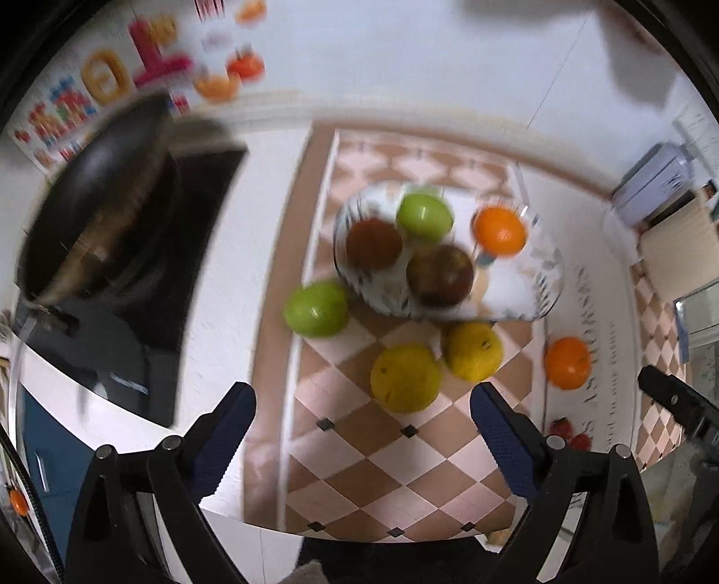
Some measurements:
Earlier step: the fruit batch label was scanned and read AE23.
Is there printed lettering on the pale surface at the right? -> Yes, there is.
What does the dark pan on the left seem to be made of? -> Dark metal
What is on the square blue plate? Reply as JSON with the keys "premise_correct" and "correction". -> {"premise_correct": false, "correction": "The plate is oval and white with a pattern, not square and blue."}
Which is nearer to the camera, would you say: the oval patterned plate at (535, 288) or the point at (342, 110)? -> the oval patterned plate at (535, 288)
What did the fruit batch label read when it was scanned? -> The fruit batch label read AE23.
